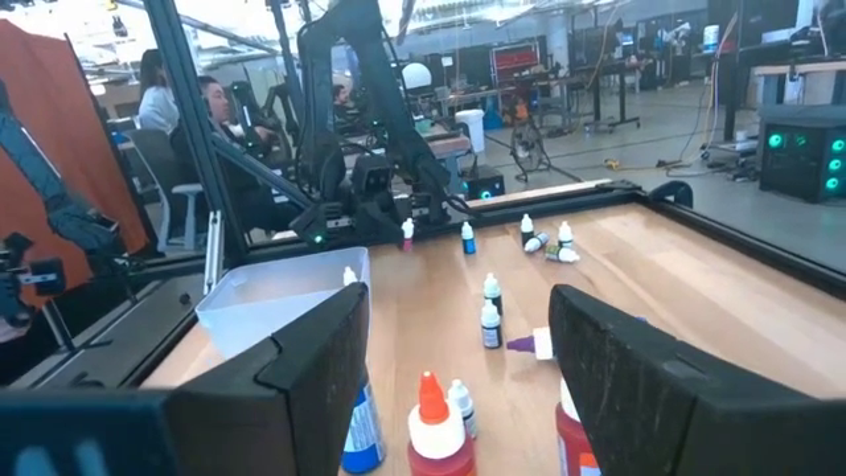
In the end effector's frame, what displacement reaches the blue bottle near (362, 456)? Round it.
5cm left, 19cm down, 13cm forward.

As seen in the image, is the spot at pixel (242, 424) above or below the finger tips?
Below.

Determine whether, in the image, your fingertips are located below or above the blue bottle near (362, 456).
Above.

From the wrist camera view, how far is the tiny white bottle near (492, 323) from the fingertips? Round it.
31cm.

